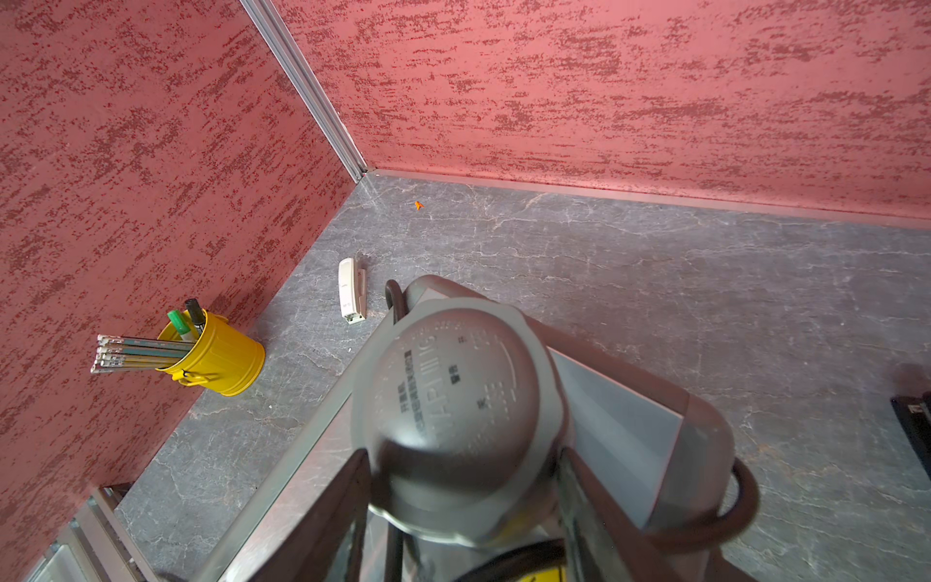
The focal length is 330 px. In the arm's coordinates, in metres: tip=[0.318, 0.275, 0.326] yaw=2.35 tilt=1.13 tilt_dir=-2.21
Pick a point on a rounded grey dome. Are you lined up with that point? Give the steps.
Rounded grey dome: at (454, 403)
Spot straight below the gripper: (461, 471)
Offset right in the picture: about 0.004 m
Offset up in the picture: about 0.013 m
Picture right, in the arm's axes = (cos(yaw), sin(yaw)) = (cos(2.35), sin(2.35)) = (-0.703, 0.711)
Picture up, in the arm's axes = (-sin(yaw), cos(yaw)) = (-0.711, -0.703)
Move = offset right * picture right + offset up * picture up = 0.004 * (-0.703, 0.711) + 0.013 * (-0.711, -0.703) = (-0.012, -0.006) m
New position = tip + move = (0.318, 0.275) + (-0.012, -0.006) = (0.306, 0.269) m
Length of the move = sqrt((-0.012)^2 + (-0.006)^2) = 0.013 m
Lined up (within 0.02 m)? 0.013 < 0.02, so yes
